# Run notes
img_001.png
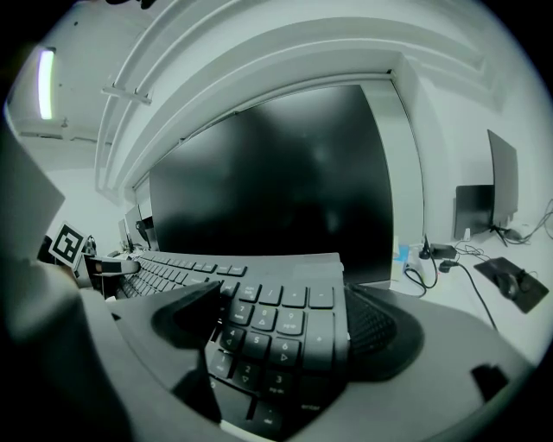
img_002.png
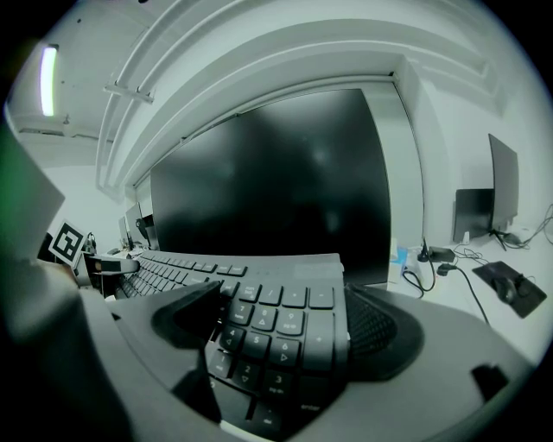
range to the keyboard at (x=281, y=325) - 2.4 inches.
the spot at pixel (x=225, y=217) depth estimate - 8.6 inches.
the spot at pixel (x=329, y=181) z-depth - 6.6 inches.
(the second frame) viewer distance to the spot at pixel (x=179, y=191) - 9.8 inches.
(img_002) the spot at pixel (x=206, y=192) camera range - 8.9 inches.
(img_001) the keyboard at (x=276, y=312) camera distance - 2.7 inches.
